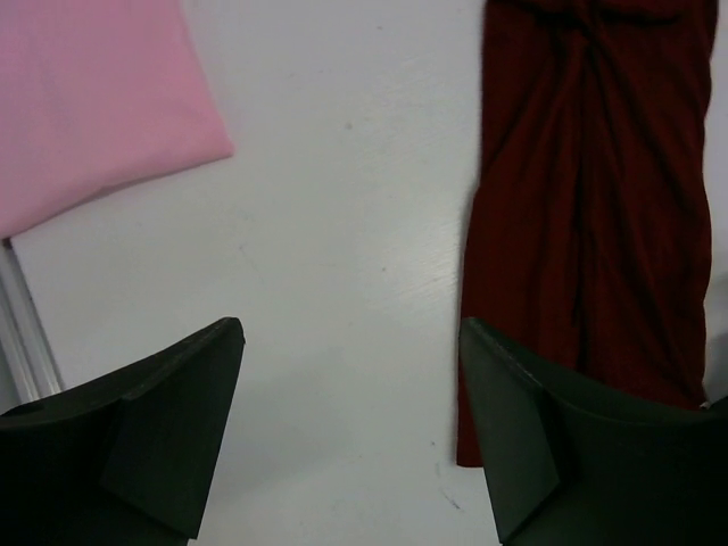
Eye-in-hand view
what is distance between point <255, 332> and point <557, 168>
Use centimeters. About 30.3 cm
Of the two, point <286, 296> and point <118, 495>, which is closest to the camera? Point <118, 495>
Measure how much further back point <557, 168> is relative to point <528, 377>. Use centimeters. About 30.5 cm
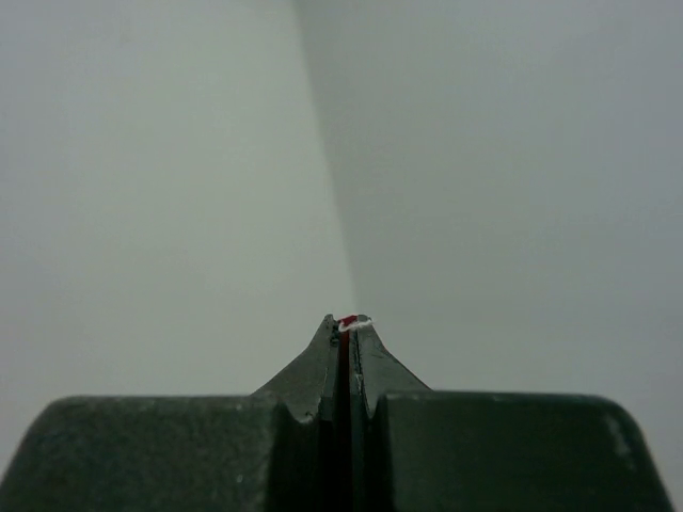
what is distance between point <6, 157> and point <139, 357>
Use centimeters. About 22.0 cm
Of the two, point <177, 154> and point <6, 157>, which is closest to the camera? Point <6, 157>
